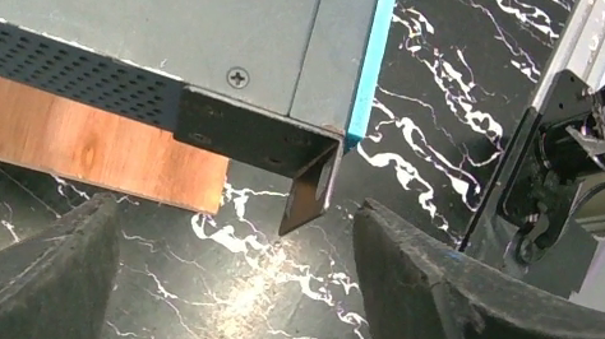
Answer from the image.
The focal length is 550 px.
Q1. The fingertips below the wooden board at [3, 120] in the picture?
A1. yes

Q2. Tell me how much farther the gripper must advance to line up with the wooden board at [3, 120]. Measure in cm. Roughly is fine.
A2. 19 cm

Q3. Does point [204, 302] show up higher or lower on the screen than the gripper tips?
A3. lower

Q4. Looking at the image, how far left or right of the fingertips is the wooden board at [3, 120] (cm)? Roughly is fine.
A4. left: 18 cm

